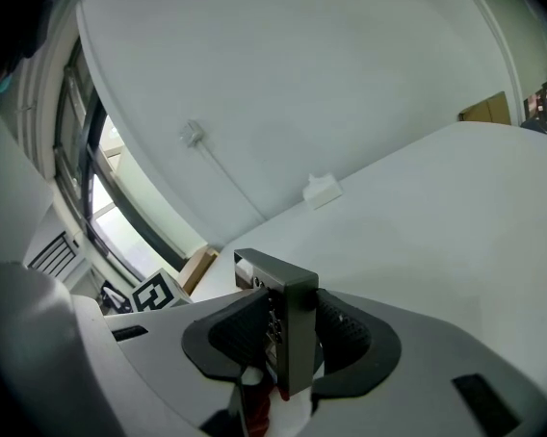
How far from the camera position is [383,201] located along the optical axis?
0.803 ft

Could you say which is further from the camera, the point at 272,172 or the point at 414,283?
the point at 272,172

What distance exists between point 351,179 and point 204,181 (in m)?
0.61

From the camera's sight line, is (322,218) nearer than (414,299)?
No

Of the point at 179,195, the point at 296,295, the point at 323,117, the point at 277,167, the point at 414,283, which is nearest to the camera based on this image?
the point at 296,295

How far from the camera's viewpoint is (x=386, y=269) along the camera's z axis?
15.3cm

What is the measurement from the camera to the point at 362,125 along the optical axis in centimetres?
40.8

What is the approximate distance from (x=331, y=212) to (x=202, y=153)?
58.2cm

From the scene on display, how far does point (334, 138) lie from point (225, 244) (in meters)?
0.74

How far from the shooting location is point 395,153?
352mm

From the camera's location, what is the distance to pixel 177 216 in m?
1.23

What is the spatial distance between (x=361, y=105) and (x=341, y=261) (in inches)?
20.90

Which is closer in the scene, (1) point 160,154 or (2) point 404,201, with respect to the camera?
(2) point 404,201

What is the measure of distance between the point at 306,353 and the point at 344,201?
0.33 meters

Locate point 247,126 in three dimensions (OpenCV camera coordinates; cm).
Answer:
(-10.3, -34.9, 50.3)

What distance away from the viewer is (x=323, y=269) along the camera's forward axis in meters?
0.23

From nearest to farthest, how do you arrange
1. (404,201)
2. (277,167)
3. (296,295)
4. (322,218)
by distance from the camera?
(296,295) < (404,201) < (322,218) < (277,167)

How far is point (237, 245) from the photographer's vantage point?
2.122ft

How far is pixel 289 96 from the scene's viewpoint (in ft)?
1.39

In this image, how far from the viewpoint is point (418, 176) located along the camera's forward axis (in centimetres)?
21.7

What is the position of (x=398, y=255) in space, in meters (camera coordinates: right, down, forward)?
(0.168, 0.051, 0.153)

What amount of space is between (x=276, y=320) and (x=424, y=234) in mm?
219

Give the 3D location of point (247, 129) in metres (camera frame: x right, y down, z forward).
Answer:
(-0.107, -0.340, 0.509)
